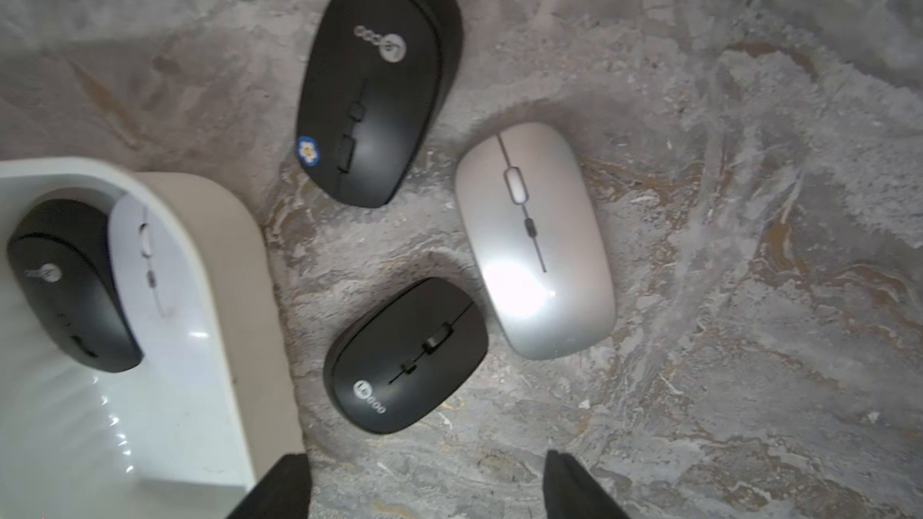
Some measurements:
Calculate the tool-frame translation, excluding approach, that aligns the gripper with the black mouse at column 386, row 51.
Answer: 19 mm to the left / 91 mm up
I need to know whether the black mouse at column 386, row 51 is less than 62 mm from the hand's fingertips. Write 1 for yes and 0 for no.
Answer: 0
